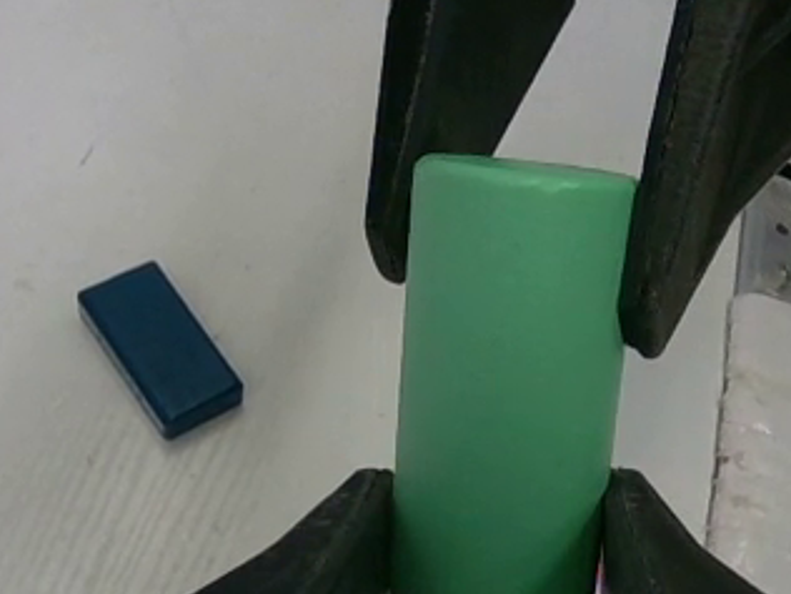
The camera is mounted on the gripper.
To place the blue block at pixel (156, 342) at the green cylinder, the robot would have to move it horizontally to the right in the image.
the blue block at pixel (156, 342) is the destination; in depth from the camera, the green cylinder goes farther
